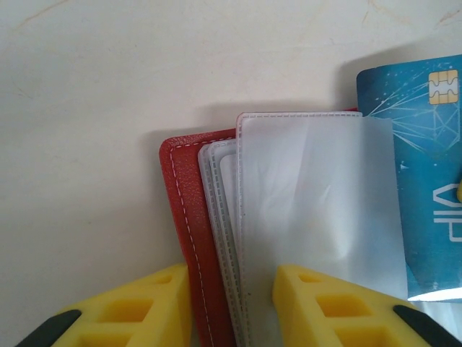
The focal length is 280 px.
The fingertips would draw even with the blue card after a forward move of 0.6 inches.
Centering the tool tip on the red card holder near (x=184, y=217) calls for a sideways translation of 0.6 inches left.
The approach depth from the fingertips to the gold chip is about 1.1 inches.
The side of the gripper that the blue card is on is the right.
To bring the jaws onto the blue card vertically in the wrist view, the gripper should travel 1.1 inches up.
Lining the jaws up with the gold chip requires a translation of 2.7 inches right and 2.3 inches up.
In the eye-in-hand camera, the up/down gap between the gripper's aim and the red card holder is 0.8 inches up.
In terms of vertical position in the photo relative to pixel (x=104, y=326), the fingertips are further up.
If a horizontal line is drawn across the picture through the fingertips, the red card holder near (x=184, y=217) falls above it.
